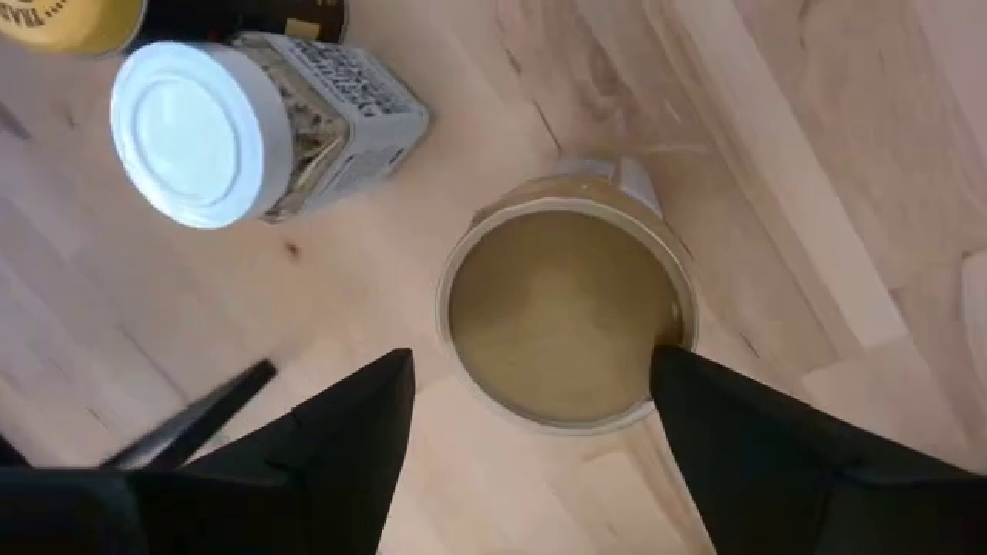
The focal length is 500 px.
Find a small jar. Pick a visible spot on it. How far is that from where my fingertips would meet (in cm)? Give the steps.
Where the fingertips would meet: at (543, 370), depth ≈ 11.0 cm
Small jar: at (266, 124), depth ≈ 11.9 cm
Ahead = object depth − fingertip depth = 11.9 − 11.0 = 0.9 cm
Right of the fingertips ≈ -6.6 cm
Down from the fingertips ≈ -5.7 cm
Total distance = √(ahead² + right² + down²) = √(0.9² + (-6.6)² + (-5.7)²) = 8.8 cm
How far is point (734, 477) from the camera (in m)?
0.078
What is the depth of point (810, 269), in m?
0.201
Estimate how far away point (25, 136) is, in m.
0.267
